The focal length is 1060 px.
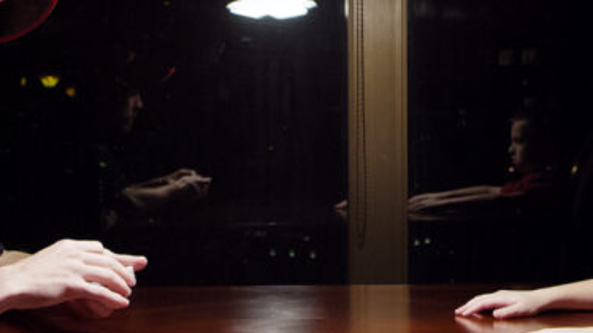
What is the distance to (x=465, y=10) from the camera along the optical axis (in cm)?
300

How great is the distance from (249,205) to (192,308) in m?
1.44

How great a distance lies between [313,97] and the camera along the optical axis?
9.70 feet

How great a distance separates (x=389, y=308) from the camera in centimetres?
177

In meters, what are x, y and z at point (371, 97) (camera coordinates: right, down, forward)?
(0.20, -0.18, 2.77)

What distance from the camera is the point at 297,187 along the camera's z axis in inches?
122

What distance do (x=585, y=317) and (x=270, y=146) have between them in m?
1.61

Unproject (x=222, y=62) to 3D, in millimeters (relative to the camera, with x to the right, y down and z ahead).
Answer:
(-216, -304, 3088)

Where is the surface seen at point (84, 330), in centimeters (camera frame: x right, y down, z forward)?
(-32, 24, 160)

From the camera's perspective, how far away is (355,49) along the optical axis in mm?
2752

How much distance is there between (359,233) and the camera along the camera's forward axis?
2.78 meters

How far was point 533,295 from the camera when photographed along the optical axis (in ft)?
5.53

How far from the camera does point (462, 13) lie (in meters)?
2.99

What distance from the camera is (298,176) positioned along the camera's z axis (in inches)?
122
